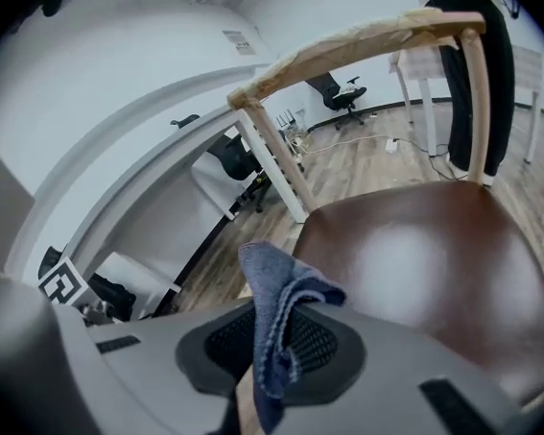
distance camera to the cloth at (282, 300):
8.0 cm
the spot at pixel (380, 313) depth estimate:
11.9 cm
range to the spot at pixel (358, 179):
92.9 cm
